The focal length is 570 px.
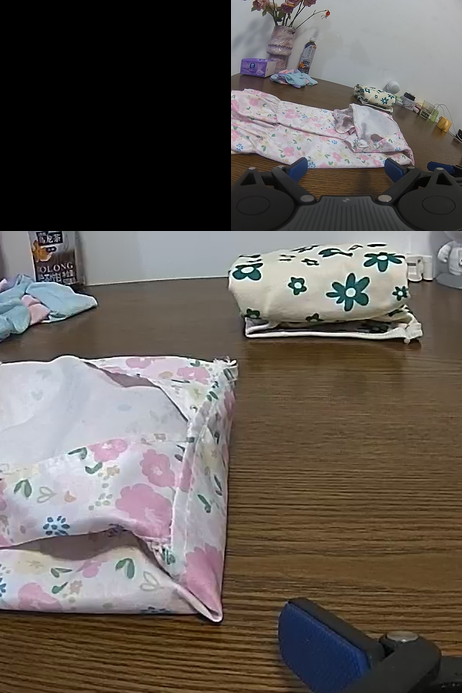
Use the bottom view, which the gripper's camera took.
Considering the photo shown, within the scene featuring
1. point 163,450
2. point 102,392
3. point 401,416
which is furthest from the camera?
point 401,416

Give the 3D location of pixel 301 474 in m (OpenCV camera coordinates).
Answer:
(0.034, 0.006, 0.273)

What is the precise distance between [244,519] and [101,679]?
9.8 cm

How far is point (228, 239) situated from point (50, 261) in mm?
234

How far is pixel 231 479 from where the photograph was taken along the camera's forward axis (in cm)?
27.1

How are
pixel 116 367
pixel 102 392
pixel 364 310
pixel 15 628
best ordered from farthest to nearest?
pixel 364 310
pixel 116 367
pixel 102 392
pixel 15 628

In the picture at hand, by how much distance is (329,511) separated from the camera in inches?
9.62

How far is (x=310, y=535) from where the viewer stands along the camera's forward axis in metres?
0.230

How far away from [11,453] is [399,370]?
277mm

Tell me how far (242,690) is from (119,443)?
0.099 metres

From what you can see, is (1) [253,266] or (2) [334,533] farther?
(1) [253,266]

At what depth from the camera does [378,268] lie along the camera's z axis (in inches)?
16.90

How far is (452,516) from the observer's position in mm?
237

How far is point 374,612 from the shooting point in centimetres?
18.8

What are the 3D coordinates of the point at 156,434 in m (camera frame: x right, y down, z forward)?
(-0.028, -0.011, 0.216)

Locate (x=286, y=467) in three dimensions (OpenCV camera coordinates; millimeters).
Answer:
(27, 3, 279)

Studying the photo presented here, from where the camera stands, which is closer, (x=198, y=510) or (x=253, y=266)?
(x=198, y=510)

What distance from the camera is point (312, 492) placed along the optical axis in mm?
258

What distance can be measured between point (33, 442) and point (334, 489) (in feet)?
0.442

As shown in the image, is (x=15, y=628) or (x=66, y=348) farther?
(x=66, y=348)

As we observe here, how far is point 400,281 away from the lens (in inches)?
16.72

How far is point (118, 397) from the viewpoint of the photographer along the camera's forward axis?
0.228 m
